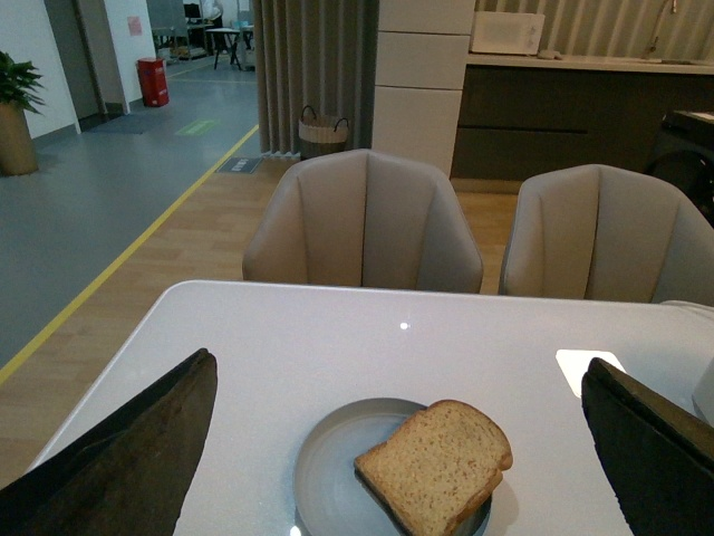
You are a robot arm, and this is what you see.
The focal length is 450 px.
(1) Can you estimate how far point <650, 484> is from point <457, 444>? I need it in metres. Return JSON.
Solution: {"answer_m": 0.408}
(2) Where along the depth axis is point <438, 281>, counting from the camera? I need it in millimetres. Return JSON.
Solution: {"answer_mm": 919}
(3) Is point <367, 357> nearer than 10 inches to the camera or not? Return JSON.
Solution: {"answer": false}
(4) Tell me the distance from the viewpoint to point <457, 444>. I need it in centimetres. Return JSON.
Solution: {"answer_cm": 45.9}
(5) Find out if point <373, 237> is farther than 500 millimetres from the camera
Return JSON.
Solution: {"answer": true}
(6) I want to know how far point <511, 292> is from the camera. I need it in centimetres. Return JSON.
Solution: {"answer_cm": 85.7}
